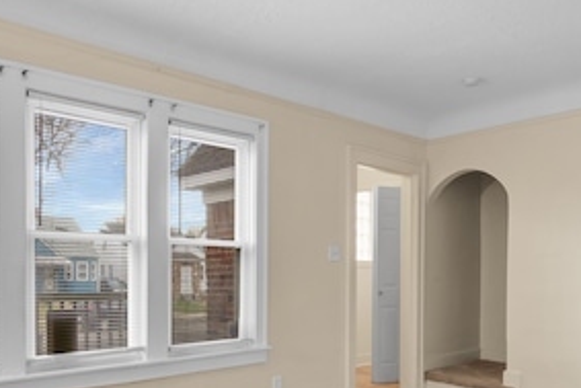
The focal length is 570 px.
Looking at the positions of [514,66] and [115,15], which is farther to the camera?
[514,66]

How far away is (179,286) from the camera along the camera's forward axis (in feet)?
11.6

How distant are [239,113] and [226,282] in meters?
1.13

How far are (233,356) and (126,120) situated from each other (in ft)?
5.40

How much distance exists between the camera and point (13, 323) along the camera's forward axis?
2663mm

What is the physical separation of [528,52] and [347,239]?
1.70 meters

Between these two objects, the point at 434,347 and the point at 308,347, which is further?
the point at 434,347

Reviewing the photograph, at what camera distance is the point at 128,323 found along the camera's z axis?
325 cm

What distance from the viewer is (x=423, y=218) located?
5.33 m

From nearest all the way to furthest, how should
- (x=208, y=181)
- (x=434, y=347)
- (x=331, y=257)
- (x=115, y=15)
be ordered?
(x=115, y=15), (x=208, y=181), (x=331, y=257), (x=434, y=347)

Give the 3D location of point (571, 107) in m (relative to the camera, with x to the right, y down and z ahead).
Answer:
(2.05, -0.59, 4.73)

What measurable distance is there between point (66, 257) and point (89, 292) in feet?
0.80

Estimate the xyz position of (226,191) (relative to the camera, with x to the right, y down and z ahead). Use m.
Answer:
(-0.45, 0.00, 3.92)

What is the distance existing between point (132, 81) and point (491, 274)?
4.31 meters

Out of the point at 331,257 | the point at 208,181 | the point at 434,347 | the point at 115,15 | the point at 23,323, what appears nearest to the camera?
the point at 23,323

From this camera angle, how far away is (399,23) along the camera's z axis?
139 inches

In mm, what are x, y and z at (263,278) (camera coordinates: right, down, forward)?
(-201, 592, 3912)

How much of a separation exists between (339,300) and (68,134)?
7.96 ft

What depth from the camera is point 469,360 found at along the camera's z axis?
19.5 ft

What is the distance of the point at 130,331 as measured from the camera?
3.24m

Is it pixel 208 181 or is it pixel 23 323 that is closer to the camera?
pixel 23 323

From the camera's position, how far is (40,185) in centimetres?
291

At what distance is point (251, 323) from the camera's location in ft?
12.8
